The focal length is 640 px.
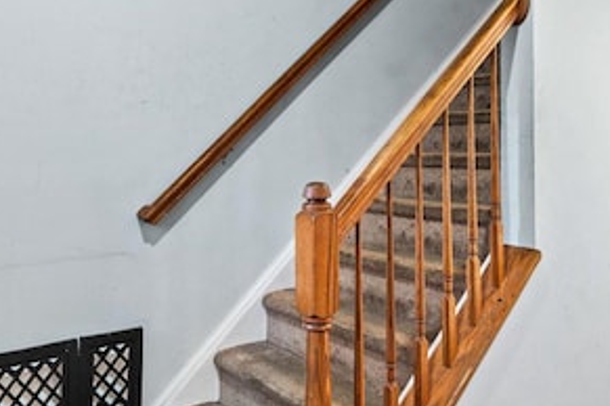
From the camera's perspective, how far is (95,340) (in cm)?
234

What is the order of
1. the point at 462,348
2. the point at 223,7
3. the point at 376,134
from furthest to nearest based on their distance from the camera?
the point at 376,134 > the point at 223,7 > the point at 462,348

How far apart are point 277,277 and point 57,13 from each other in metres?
1.38

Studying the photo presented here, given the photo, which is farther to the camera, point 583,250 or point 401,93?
point 401,93

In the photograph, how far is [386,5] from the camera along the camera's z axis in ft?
10.3

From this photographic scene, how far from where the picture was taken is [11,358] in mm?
2196

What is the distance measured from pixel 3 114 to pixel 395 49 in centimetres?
188

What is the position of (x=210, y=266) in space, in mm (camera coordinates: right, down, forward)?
(-377, 248, 2635)

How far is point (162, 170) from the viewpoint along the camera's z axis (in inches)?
97.9

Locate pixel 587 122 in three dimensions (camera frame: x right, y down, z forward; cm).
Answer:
(94, -27, 210)

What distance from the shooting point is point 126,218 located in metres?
2.42

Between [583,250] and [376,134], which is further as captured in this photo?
[376,134]

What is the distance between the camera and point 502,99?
2.05 m

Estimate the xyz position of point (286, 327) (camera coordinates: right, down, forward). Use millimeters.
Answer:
(-73, 491, 2650)

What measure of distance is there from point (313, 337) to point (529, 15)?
1.17 metres

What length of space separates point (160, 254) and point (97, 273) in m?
0.24

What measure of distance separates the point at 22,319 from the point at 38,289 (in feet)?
0.35

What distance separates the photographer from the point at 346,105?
3.04m

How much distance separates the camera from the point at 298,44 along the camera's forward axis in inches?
111

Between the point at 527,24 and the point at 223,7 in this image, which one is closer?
the point at 527,24

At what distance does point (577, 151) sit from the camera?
2.07m

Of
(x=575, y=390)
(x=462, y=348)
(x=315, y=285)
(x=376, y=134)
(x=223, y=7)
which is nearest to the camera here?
(x=315, y=285)

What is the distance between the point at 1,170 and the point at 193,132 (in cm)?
71
